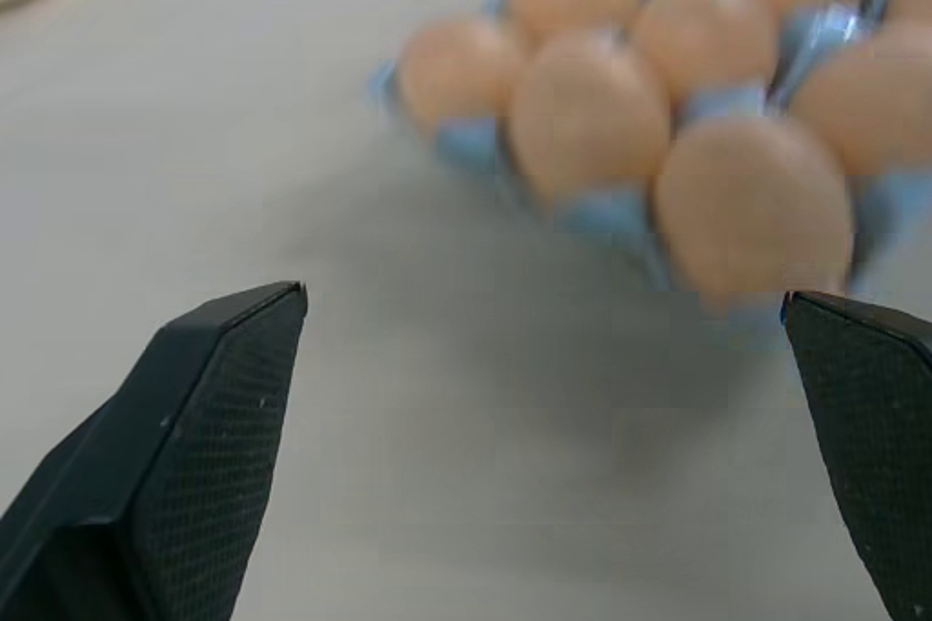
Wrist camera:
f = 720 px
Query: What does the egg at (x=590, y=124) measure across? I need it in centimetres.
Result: approximately 3.8 cm
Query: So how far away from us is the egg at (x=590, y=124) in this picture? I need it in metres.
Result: approximately 0.163 m
